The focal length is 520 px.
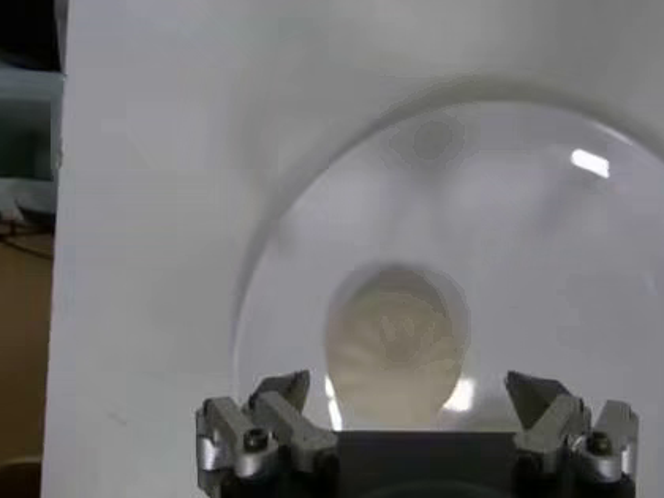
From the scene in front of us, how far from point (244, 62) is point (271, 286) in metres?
0.14

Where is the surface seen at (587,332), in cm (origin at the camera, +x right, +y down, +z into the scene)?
(16.4, 5.4, 31.6)

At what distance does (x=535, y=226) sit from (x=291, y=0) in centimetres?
20.8

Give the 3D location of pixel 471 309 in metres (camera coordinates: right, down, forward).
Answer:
(0.088, 0.038, 0.318)

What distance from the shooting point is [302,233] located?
0.31m

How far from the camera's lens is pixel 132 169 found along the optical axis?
1.096ft

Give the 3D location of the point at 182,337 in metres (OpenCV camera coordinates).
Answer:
(-0.092, 0.055, 0.331)

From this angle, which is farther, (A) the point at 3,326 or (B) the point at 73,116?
(A) the point at 3,326

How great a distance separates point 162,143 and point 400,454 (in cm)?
25.4

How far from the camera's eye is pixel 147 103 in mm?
334

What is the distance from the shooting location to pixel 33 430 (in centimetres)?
108.0

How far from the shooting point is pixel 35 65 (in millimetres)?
820

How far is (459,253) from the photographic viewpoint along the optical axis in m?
0.32

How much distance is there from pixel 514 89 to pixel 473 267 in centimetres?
11.8

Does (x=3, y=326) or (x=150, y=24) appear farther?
(x=3, y=326)

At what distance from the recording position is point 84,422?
0.33m

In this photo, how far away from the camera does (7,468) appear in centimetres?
107.0

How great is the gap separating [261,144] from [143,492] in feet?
0.75

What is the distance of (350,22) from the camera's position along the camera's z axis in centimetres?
32.8

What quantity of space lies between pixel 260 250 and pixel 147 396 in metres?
0.11
